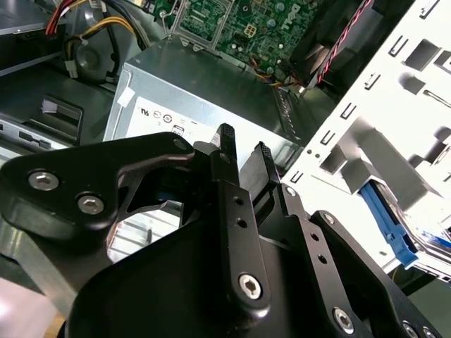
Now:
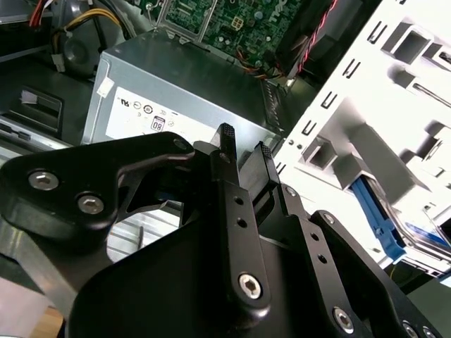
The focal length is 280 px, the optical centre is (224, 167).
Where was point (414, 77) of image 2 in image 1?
[424, 83]
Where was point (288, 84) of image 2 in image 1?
[300, 91]
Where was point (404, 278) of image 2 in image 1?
[405, 279]
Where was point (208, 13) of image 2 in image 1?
[221, 20]
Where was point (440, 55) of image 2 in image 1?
[450, 62]
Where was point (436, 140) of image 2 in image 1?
[445, 145]
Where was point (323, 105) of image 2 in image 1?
[342, 116]
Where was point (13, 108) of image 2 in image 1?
[33, 117]
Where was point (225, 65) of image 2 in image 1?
[236, 71]
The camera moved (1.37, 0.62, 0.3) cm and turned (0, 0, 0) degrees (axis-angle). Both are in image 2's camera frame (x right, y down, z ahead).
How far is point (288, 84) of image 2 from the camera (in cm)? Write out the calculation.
Match in image 1: (300, 91)
Lens distortion: small
Corrected for the turn = (300, 91) rotated by (0, 0, 0) degrees = (300, 91)
Disparity in x = 300 − 288 = 12 px
Pixels from centre = 300 − 224 = 76 px
Depth = (focal length × move right − pixels from centre × move ahead) ÷ disparity = (280 × 1.37 − 76 × 0.3) ÷ 12 = (383.6 − 22.8) ÷ 12 = 360.8 ÷ 12 = 30.1 cm
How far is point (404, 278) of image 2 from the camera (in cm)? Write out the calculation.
Match in image 1: (405, 279)
Lens distortion: small
Corrected for the turn = (405, 279) rotated by (0, 0, 0) degrees = (405, 279)
Disparity in x = 405 − 404 = 1 px, too small to triangulate
Estimated depth ≈ 179.2 cm
